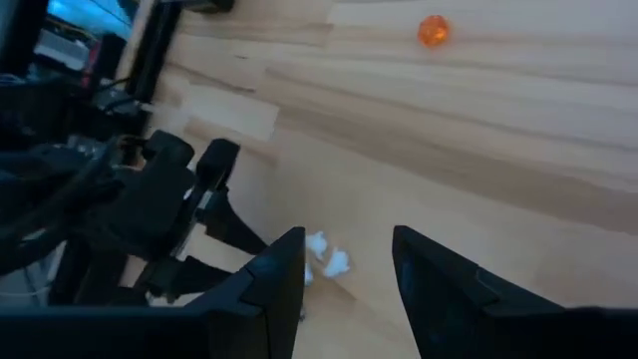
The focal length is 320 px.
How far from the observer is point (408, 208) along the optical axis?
0.25 meters

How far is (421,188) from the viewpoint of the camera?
0.813ft

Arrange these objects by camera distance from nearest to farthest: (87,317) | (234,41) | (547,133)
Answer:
1. (87,317)
2. (547,133)
3. (234,41)

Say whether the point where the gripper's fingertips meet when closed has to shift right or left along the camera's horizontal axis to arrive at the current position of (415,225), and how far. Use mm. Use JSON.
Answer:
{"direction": "right", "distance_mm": 60}

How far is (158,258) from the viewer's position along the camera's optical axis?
23.9 centimetres

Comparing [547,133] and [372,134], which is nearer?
[547,133]

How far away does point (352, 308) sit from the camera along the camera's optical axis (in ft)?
0.86

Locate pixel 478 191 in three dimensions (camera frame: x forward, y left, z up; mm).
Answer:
(224, -109, -7)

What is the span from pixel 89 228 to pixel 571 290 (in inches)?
12.38

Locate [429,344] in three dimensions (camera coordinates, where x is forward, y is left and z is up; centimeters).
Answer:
(8.0, -2.7, -4.1)

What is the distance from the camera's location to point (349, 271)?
270 mm

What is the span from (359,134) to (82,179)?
217mm

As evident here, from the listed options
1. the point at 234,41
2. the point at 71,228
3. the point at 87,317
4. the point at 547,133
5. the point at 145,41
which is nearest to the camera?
the point at 87,317

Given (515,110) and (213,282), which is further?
(213,282)

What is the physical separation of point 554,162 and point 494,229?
0.183ft

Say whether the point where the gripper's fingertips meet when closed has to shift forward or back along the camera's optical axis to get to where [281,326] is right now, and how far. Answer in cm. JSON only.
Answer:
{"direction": "back", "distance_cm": 4.2}

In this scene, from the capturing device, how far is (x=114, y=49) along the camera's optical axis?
2.37 metres

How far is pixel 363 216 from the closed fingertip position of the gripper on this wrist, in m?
0.17

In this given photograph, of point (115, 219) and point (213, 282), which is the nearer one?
point (115, 219)

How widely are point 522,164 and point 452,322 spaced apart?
0.596 feet

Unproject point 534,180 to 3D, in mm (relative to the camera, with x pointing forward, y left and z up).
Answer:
(206, -136, 1)

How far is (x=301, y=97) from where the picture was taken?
13.37 inches

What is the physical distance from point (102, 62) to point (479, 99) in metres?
2.85

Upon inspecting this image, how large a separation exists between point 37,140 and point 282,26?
14.16 inches

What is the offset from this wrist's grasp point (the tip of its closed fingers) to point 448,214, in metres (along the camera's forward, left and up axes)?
(0.124, -0.080, -0.005)

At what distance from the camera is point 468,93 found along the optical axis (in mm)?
241

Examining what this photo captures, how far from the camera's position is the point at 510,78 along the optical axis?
22.5cm
